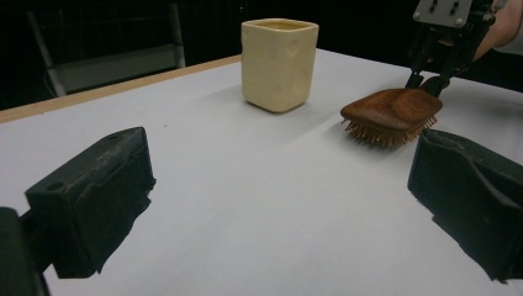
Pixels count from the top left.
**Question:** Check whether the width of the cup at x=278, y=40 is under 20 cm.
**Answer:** yep

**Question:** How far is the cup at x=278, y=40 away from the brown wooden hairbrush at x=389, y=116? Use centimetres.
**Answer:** The straight-line distance between the cup at x=278, y=40 and the brown wooden hairbrush at x=389, y=116 is 15.4 cm.

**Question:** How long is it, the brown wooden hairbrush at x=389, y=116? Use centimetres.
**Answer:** The span of the brown wooden hairbrush at x=389, y=116 along its longest direction is 11.2 cm.

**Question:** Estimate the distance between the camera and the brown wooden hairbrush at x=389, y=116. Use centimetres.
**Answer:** The brown wooden hairbrush at x=389, y=116 lies at roughly 29.5 cm from the camera.

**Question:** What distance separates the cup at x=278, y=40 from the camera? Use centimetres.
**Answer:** Seen from the camera, the cup at x=278, y=40 lies at a depth of 31.4 cm.

